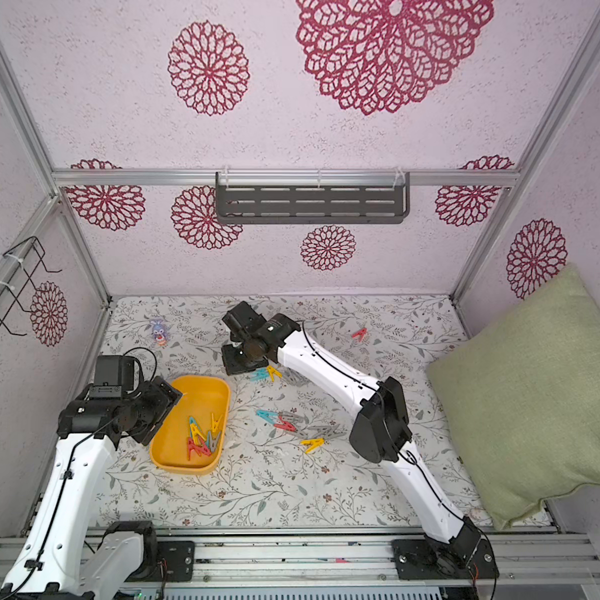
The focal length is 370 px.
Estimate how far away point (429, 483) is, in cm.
63.7
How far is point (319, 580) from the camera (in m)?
0.743
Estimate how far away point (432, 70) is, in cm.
79.1
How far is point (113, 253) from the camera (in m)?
1.149
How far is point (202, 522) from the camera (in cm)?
81.0
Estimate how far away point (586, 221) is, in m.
0.790
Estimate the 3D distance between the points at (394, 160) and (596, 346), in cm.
59.8
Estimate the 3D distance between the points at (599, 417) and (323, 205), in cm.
70.7
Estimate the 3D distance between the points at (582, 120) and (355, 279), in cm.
64.7
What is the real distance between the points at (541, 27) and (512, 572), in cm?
108.4
